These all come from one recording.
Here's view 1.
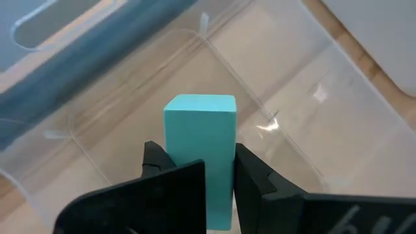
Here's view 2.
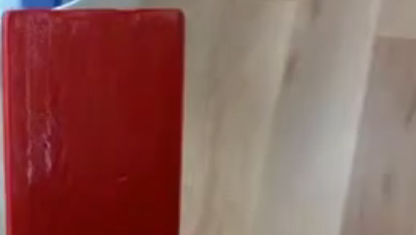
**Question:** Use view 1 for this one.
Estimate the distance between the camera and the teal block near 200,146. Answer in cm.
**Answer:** I'd say 8.3 centimeters.

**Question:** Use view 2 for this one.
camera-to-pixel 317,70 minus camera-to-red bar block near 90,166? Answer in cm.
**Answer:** Something like 22.9 centimeters.

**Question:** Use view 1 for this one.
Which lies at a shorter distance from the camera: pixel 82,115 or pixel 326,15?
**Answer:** Pixel 82,115 is nearer.

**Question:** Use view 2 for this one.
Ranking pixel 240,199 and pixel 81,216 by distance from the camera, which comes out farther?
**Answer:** pixel 240,199

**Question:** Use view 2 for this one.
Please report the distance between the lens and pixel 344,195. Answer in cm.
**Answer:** Looks like 28.5 centimeters.

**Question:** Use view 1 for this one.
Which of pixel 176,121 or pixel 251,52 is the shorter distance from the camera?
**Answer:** The nearer one is pixel 176,121.

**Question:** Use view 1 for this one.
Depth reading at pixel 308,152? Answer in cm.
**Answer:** Looks like 15.9 centimeters.

